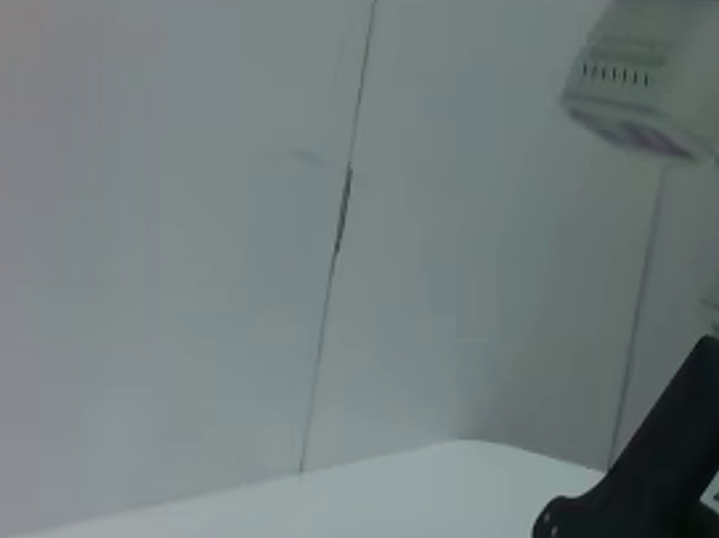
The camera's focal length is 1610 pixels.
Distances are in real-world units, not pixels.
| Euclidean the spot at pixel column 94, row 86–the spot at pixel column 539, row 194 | 38.9 cm. |
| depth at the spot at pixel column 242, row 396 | 77.4 cm. |
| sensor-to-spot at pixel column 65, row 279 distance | 66.2 cm. |
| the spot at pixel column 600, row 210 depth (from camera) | 105.2 cm. |
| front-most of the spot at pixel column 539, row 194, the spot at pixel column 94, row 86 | The spot at pixel column 94, row 86. |
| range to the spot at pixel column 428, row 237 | 88.2 cm. |
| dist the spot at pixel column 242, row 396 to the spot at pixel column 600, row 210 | 36.4 cm. |
